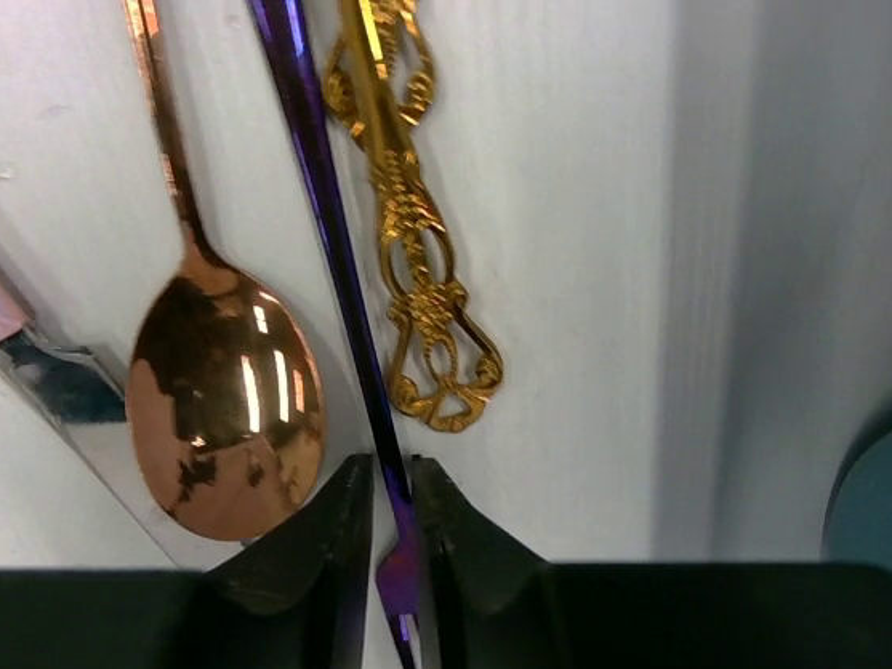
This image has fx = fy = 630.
Is the copper spoon at (226, 418) on the gripper's right or left side?
Answer: left
Is the thin purple utensil at (317, 208) on the gripper's right or left side?
Answer: left
In this image, how far are the gripper's fingertips from the gold filigree handle at (410, 240)? Roughly is fine.
Answer: around 0.06 m
would 0.01 m of forward travel leave the gripper short of the thin purple utensil at (317, 208)
Answer: yes
What's the range from the camera to the copper spoon at (226, 418)? Roughly is fine.
Answer: around 0.12 m
